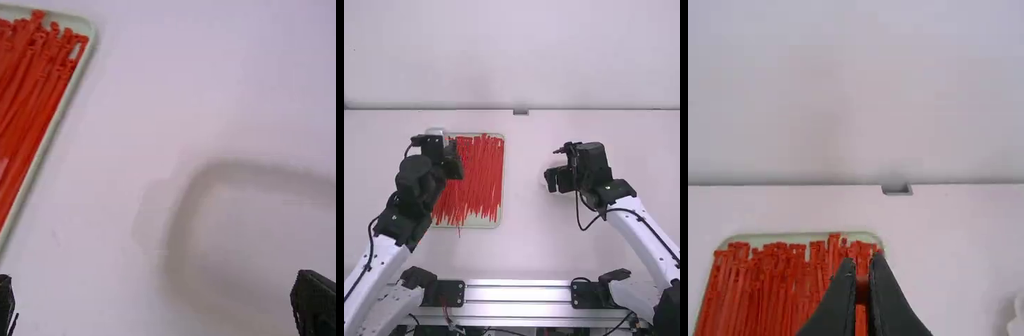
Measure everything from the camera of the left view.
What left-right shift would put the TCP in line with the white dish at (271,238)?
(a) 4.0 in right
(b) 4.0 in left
a
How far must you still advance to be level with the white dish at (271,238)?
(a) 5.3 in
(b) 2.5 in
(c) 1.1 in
a
